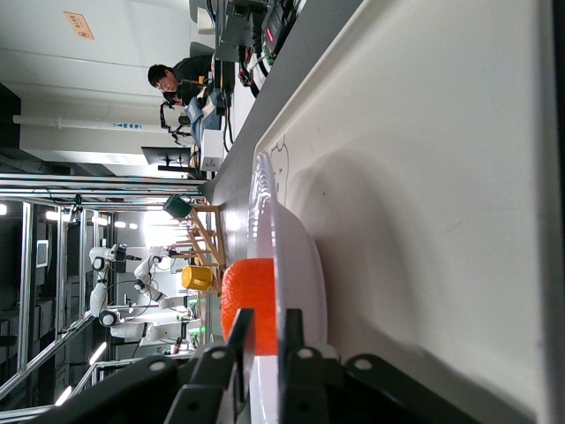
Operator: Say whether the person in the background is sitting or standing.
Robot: Sitting
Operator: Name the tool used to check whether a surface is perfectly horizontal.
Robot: A spirit level
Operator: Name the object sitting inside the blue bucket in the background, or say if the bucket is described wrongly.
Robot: The bucket in the background is yellow, not blue.
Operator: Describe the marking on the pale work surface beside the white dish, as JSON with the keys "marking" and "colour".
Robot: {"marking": "thin hand-drawn lines", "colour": "dark"}
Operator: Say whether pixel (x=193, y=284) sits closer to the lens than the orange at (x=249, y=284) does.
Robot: no
